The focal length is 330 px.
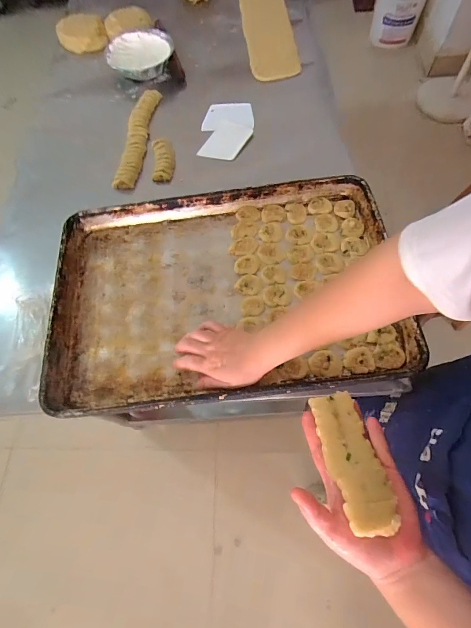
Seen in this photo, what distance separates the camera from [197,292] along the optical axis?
605 millimetres

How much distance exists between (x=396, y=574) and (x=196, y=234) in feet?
1.90

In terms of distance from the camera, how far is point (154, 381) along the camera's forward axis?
0.54 metres

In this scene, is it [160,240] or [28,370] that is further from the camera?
[160,240]

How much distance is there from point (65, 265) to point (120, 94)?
500mm

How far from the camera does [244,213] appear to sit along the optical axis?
658mm

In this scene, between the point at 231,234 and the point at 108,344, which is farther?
the point at 231,234

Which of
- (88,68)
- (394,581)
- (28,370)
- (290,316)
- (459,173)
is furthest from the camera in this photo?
(459,173)

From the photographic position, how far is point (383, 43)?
1959 millimetres

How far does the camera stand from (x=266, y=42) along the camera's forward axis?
790 mm

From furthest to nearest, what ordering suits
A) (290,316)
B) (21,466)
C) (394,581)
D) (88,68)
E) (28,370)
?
1. (21,466)
2. (88,68)
3. (28,370)
4. (290,316)
5. (394,581)

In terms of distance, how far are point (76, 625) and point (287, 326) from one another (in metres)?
1.59

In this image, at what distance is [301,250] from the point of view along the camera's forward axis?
0.63m

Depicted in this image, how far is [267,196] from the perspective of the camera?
65.4 cm

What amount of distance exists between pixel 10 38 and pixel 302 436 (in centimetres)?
212.0

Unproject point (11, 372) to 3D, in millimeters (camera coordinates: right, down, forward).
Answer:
(-379, 99, 561)

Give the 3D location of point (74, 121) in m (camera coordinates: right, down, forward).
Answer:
(-0.392, -0.467, 0.809)

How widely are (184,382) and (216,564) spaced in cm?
85.3

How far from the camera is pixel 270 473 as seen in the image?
1.13m

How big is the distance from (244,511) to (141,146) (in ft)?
3.64

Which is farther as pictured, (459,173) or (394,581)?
(459,173)

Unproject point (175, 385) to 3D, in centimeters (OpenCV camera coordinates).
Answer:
(-9.7, 11.5, 53.5)

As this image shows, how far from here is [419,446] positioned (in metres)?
0.48
